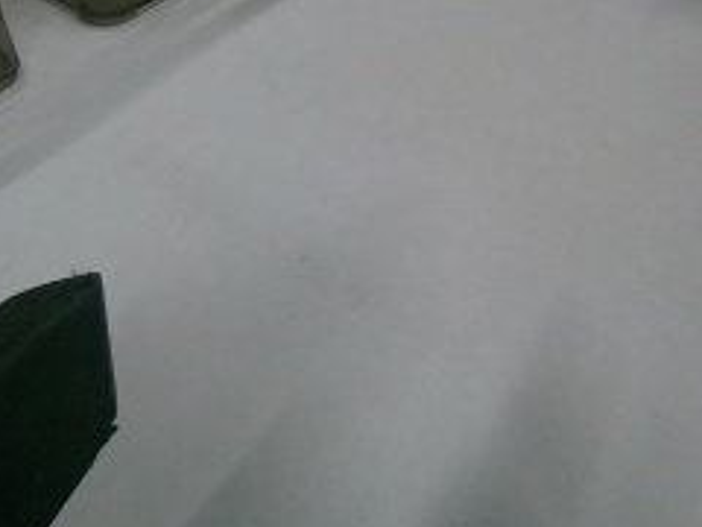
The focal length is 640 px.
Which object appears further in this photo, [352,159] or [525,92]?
[525,92]

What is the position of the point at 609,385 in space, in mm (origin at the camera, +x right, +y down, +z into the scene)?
(61, 28, 148)

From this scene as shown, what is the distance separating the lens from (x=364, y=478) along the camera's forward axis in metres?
0.129

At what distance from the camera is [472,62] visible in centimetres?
21.9

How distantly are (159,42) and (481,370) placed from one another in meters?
0.147

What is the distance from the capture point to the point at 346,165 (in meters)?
0.182

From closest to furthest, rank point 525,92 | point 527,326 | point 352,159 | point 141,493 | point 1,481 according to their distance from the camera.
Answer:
point 1,481, point 141,493, point 527,326, point 352,159, point 525,92

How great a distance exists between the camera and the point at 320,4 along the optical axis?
230mm

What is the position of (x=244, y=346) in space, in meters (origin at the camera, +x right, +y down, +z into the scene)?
(-0.024, 0.019, 0.144)

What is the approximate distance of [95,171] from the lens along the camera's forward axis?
0.561 ft

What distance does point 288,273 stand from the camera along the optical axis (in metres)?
0.158

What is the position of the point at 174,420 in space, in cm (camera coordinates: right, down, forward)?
(-3.7, 3.2, 13.3)

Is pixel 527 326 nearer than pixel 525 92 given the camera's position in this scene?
Yes

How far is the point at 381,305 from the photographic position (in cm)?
15.5

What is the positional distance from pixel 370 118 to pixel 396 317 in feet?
0.235

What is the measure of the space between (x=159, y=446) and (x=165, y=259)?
0.155 ft

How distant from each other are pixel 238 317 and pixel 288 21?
122 mm

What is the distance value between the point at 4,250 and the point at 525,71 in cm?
17.1

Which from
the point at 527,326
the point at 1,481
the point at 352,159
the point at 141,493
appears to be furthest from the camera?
the point at 352,159

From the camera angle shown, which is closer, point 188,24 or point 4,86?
point 4,86

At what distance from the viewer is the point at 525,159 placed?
0.192 m

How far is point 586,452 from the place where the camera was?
0.137 meters

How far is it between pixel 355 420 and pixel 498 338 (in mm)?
41
